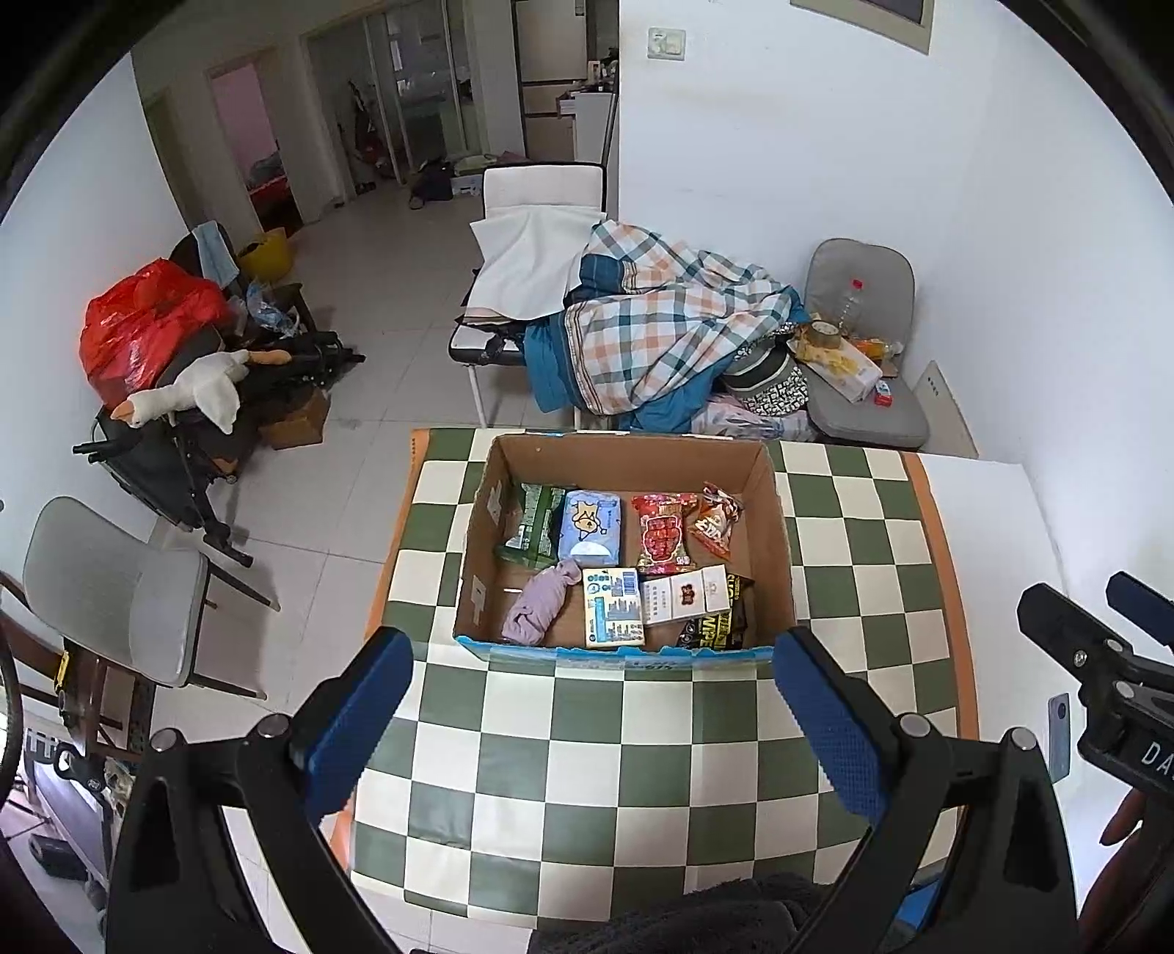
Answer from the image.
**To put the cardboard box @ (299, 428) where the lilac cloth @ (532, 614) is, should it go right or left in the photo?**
Right

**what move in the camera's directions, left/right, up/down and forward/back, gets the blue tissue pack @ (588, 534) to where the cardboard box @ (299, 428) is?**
Left 1194 mm, then up 333 mm, then forward 1021 mm

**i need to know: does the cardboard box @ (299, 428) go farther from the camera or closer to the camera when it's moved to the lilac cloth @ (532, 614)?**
Closer

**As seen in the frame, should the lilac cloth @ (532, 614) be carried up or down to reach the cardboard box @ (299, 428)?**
Up

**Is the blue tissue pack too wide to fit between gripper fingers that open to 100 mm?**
Nope

